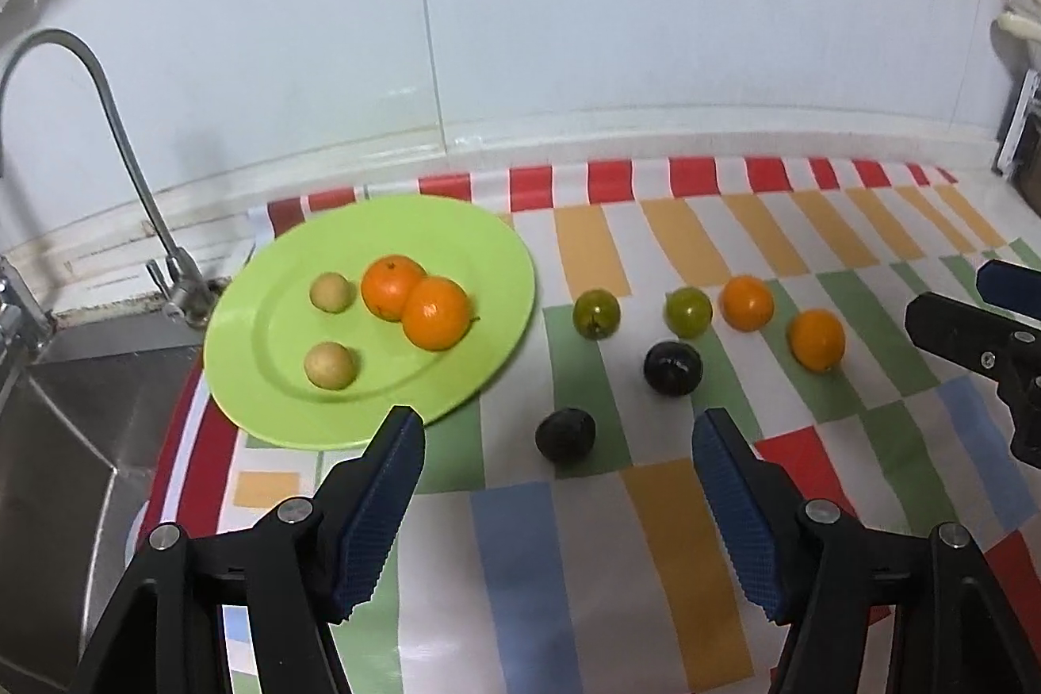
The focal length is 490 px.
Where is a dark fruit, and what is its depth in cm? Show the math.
Position in the image: (671, 365)
Endpoints: (644, 364), (702, 373)
Apparent size = √((702 - 644)² + (373 - 364)²) = 59 px
True size ≈ 2.9 cm
Distance from the camera = focal length × true size / apparent size = 490 × 2.9 / 59 = 24.1 cm
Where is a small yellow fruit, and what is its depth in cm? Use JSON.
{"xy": [327, 365], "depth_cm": 23.1}
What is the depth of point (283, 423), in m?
0.213
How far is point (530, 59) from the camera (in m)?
0.339
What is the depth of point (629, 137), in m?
0.382
